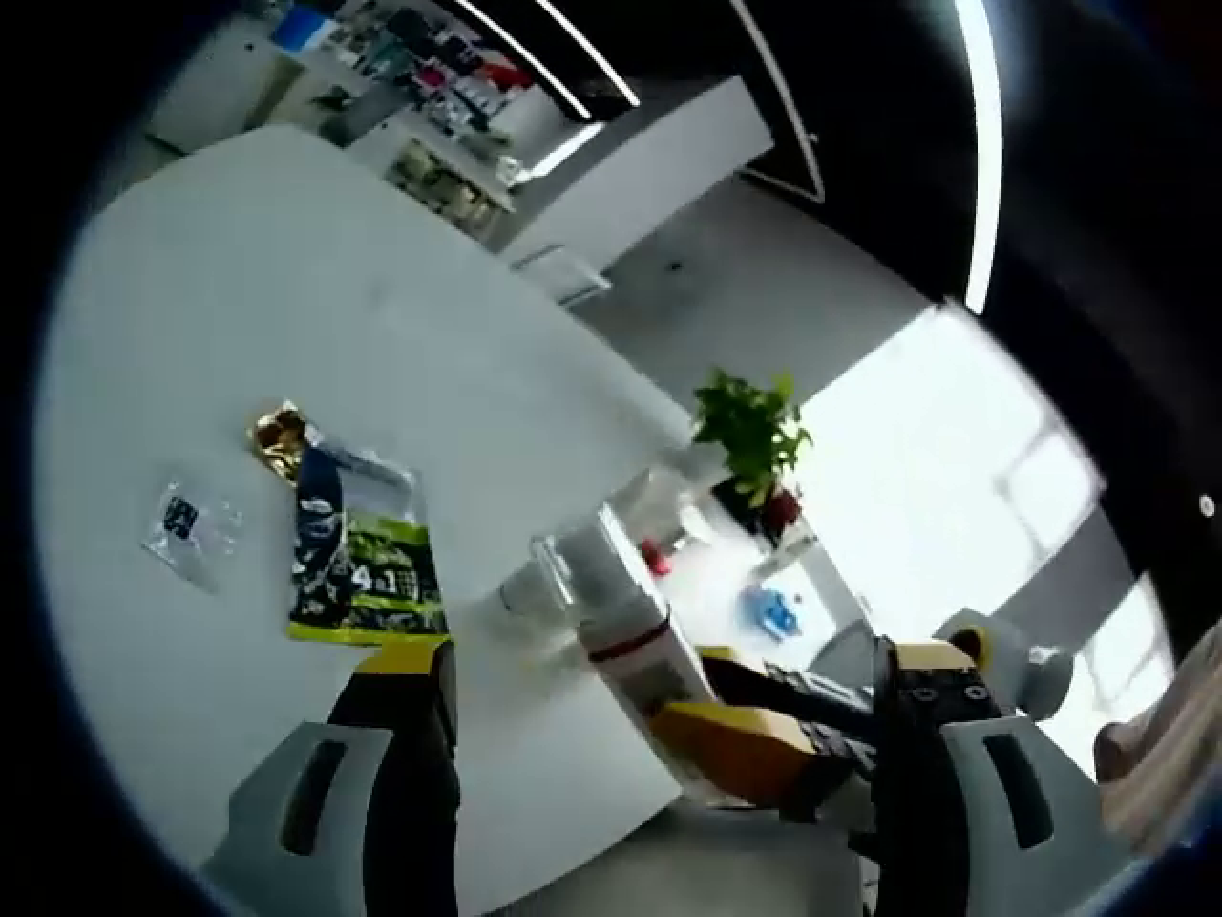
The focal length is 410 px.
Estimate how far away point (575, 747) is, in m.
0.256
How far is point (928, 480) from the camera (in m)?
1.962
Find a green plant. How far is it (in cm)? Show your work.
Position in the image: (753, 421)
Endpoints: (715, 374), (792, 466)
Span in pixels = sqrt((792 - 715)^2 + (466 - 374)^2) = 120 px
Physical span ≈ 32.8 cm
Depth = focal length * physical span / span in pixels = 410 * 32.8 / 120 = 112.1 cm
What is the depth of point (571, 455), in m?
0.583
